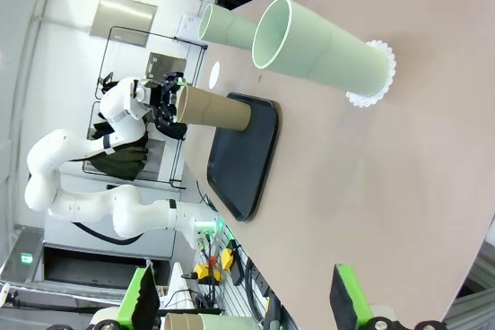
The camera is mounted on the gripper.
The tan cup @ (201, 107) length?
[A] 4 centimeters
[B] 37 centimeters
[C] 17 centimeters
[D] 8 centimeters
C
check: width of the tan cup @ (201, 107) < 4 centimeters?
[A] No
[B] Yes
A
What's the distance from my viewpoint to the lacy white coaster @ (360, 100)?
[A] 96 centimeters
[B] 41 centimeters
[C] 63 centimeters
B
Work out how far the tan cup @ (201, 107) is from the camera's viewpoint.
[A] 69 centimeters
[B] 39 centimeters
A
depth of the mint cup @ (299, 44)
[A] 19 centimeters
[B] 50 centimeters
[C] 31 centimeters
C
